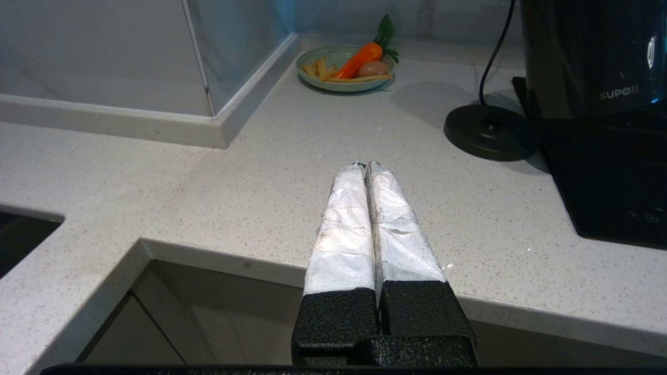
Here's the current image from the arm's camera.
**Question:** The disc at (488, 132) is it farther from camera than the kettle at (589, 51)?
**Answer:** yep

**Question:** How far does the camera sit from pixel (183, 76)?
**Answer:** about 434 mm

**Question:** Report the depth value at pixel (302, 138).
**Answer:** about 512 mm

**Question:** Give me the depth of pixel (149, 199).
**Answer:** about 412 mm

